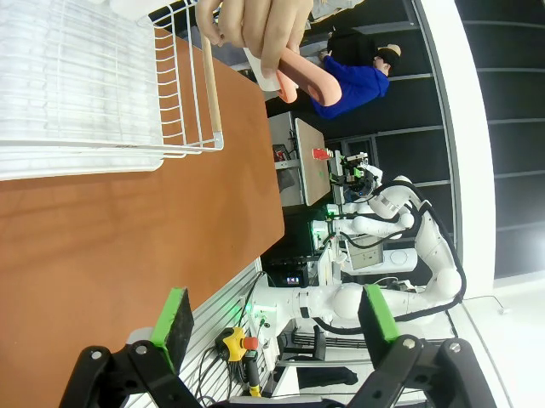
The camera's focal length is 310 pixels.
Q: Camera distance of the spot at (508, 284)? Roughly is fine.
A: Roughly 359 cm.
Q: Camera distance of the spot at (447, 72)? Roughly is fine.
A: Roughly 364 cm.
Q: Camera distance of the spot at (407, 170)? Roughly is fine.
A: Roughly 434 cm.
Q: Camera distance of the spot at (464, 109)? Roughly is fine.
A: Roughly 362 cm.
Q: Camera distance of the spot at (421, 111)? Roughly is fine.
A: Roughly 413 cm.
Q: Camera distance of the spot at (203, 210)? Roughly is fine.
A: Roughly 66 cm.
